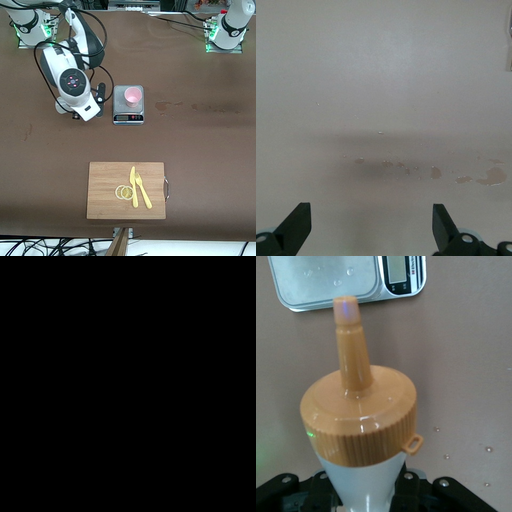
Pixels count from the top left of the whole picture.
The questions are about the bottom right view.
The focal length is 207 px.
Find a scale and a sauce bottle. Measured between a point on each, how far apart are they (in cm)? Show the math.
Scale: pixel (325, 280), depth: about 26.0 cm
Sauce bottle: pixel (359, 416), depth: about 7.2 cm
Gap across the image: about 16.1 cm
Depth gap = 26.0 - 7.2 = 18.8 cm
Straight-line distance = sqrt(gap across the image^2 + depth gap^2) = sqrt(16.1^2 + 18.8^2) = 24.8 cm
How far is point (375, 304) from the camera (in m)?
0.292
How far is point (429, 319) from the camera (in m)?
0.282
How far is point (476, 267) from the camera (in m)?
0.250
